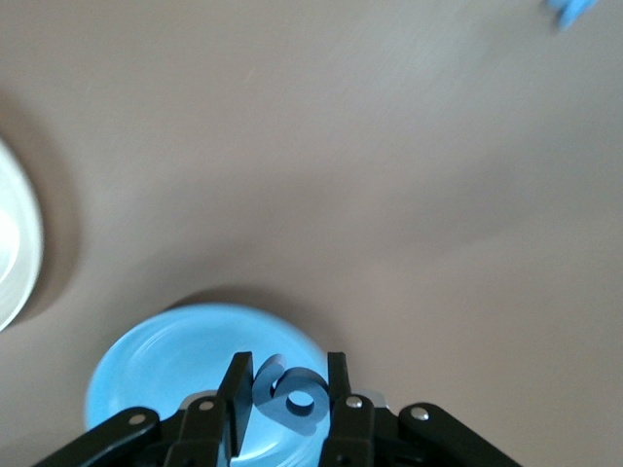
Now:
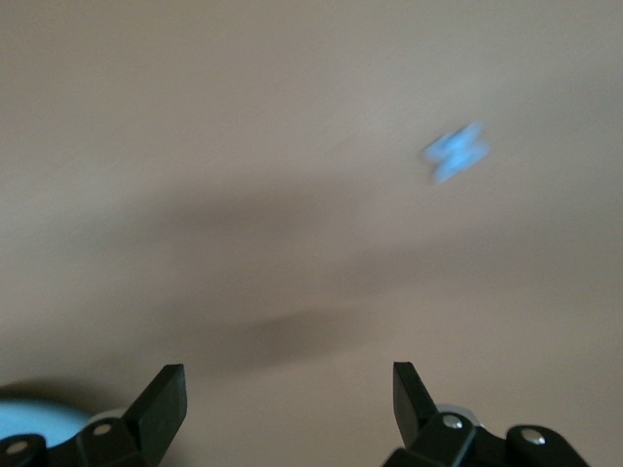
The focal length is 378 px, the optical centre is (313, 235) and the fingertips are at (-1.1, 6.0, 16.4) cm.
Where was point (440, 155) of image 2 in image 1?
[563, 0]
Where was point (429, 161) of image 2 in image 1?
[553, 9]
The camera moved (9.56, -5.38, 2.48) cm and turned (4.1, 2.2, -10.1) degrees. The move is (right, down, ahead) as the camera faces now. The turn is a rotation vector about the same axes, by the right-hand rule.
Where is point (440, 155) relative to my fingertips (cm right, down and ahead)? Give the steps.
In image 1: (563, 0)
Lens distortion: small
With the camera's turn undone = (563, 0) rotated by (-4.1, -2.2, 10.1) degrees = (567, 84)
Shift in x = 567 - 440 = 127 px
Pixels from centre = 567 - 313 = 254 px
Depth = (focal length * move right - pixels from centre * move ahead) / shift = (378 * 9.56 - 254 * 2.48) / 127 = (3613.68 - 629.92) / 127 = 2983.76 / 127 = 23.5 cm
Right of the camera = (x - centre x) * depth / focal length = (440 - 313) * 23.5 / 378 = 7.9 cm
Down from the camera = (y - centre y) * depth / focal length = (155 - 235) * 23.5 / 378 = -5.0 cm
From the fingertips = (right, down, depth) - fingertips = (7.9, -5.0, 23.5) - (-1.1, 6.0, 16.4) = (9.0, -11.0, 7.1) cm
Would the fingertips close on that exact spot? no
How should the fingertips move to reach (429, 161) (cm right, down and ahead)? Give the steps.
In image 1: (553, 9)
Lens distortion: small
With the camera's turn undone = (553, 9) rotated by (-4.1, -2.2, 10.1) degrees = (557, 90)
Shift in x = 557 - 429 = 128 px
Pixels from centre = 557 - 313 = 244 px
Depth = (focal length * move right - pixels from centre * move ahead) / shift = (378 * 9.56 - 244 * 2.48) / 128 = (3613.68 - 605.12) / 128 = 3008.56 / 128 = 23.5 cm
Right of the camera = (x - centre x) * depth / focal length = (429 - 313) * 23.5 / 378 = 7.2 cm
Down from the camera = (y - centre y) * depth / focal length = (161 - 235) * 23.5 / 378 = -4.6 cm
From the fingertips = (right, down, depth) - fingertips = (7.2, -4.6, 23.5) - (-1.1, 6.0, 16.4) = (8.3, -10.6, 7.1) cm
Would the fingertips close on that exact spot? no
